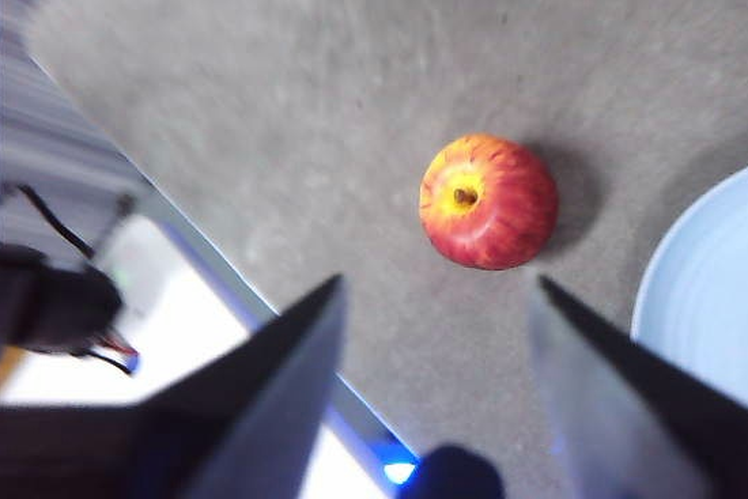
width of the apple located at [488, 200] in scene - 7.6 centimetres
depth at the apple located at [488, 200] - 30.9 centimetres
